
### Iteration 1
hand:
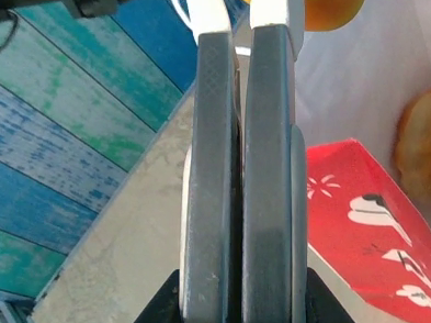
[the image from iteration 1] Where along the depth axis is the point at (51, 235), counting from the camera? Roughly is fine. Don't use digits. Twenty-six inches

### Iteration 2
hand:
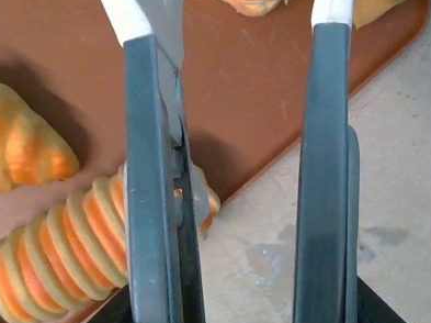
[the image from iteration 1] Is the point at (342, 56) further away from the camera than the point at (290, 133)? Yes
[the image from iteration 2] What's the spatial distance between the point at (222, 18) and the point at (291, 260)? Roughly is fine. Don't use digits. Seven inches

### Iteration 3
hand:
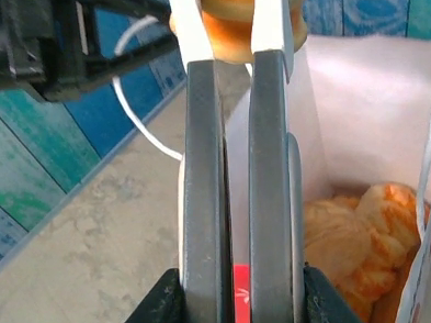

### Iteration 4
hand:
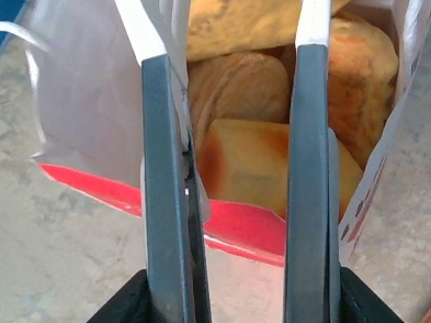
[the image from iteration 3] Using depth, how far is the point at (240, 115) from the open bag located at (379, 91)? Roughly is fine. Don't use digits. Four inches
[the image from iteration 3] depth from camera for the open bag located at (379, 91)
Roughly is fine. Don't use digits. Thirteen inches
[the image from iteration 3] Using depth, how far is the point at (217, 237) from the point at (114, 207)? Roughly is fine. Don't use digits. Twenty-two inches
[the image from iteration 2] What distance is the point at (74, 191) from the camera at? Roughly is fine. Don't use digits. Eleven inches
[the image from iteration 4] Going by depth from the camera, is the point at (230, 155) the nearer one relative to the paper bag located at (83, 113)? No
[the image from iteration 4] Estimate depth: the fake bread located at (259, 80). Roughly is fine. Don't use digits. Eleven inches
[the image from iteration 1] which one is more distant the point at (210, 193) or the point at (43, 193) The point at (43, 193)
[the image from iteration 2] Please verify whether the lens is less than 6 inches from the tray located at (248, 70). No
